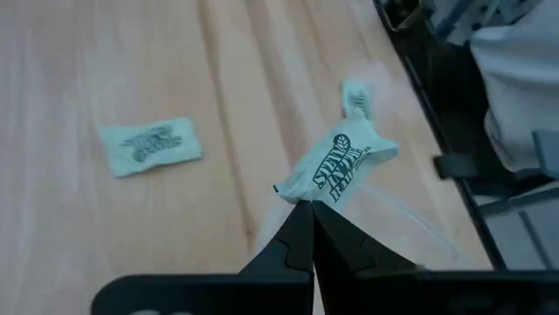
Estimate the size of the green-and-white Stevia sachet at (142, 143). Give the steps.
Real span ≈ 5.7 cm
Endpoints: (108, 152), (194, 132)
Apparent span = √((194 − 108)² + (152 − 132)²) = 88 px
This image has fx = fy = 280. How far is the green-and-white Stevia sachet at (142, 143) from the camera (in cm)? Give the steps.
Distance from the camera = focal length × real span ÷ apparent span = 280 × 5.7 ÷ 88 = 18.1 cm
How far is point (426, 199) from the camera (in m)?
0.27
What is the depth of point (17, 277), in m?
0.14
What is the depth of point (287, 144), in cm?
23.6
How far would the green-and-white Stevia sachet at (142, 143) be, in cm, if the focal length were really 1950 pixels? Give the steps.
Distance from the camera = focal length × real span ÷ apparent span = 1950 × 5.7 ÷ 88 = 126.3 cm
